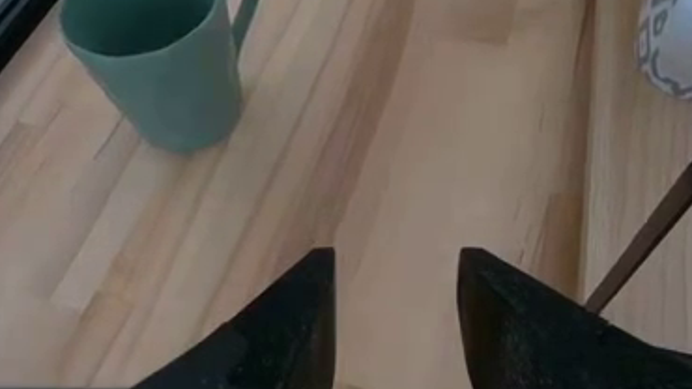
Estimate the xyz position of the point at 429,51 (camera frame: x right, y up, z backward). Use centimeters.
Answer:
(5.7, 9.8, -41.1)

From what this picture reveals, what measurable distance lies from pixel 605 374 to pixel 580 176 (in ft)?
1.026

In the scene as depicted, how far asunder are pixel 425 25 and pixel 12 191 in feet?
0.961

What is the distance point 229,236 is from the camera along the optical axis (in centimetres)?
35.1

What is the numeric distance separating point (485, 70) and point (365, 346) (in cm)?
20.0

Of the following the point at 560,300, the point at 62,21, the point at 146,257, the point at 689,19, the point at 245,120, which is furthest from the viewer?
the point at 245,120

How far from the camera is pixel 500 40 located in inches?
16.18

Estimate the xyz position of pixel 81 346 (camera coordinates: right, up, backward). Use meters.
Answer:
(-0.141, -0.081, -0.325)

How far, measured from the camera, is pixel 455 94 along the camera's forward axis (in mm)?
391

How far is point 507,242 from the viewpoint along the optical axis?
0.337 metres

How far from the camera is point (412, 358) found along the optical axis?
30.9cm

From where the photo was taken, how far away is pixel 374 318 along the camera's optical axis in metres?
0.321

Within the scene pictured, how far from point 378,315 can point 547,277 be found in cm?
9.3

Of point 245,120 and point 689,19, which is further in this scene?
point 245,120

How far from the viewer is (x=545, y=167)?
35.9 centimetres

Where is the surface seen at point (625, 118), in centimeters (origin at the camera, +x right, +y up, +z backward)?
(15.0, 4.1, -32.0)

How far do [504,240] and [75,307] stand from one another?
240 mm

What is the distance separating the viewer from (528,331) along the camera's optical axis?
7.6 centimetres

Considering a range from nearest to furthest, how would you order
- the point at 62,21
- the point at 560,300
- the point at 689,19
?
the point at 560,300, the point at 689,19, the point at 62,21

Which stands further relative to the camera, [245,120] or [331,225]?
[245,120]

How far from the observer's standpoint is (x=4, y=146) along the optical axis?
396 mm

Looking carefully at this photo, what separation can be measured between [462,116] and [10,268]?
0.935 ft

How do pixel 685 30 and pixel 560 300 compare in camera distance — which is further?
pixel 685 30
